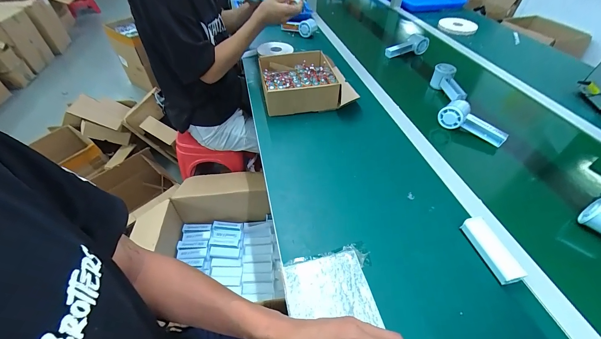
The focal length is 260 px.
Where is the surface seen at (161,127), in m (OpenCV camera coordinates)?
(-0.645, -0.196, 1.213)

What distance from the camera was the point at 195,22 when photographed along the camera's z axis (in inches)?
26.71

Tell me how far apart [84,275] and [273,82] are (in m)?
0.528

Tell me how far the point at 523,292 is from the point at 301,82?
57.2 cm

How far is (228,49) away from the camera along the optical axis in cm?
75.2

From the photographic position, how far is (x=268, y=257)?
0.921 metres

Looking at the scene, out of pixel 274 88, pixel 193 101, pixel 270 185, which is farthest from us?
pixel 193 101

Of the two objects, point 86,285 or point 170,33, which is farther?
point 170,33

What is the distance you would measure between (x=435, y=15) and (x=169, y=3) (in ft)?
4.302

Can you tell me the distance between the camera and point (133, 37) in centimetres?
170.1

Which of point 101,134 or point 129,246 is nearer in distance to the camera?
point 129,246

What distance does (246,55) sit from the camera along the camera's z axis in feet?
2.875

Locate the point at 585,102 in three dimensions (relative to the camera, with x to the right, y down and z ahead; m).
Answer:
(0.823, -0.193, 0.754)

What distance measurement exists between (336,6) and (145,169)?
1.309m

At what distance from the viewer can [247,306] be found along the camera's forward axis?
1.091 ft

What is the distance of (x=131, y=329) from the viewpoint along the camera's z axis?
0.237 meters

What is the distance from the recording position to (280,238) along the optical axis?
43.7cm

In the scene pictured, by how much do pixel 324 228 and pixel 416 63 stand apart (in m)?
0.873

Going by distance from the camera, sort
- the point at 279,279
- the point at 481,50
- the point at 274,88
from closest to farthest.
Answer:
the point at 274,88
the point at 279,279
the point at 481,50

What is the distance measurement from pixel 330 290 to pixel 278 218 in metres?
0.151

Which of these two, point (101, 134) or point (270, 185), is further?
point (101, 134)

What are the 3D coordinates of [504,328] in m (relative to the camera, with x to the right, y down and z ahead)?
(0.286, 0.222, 0.366)

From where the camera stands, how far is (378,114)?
628 millimetres
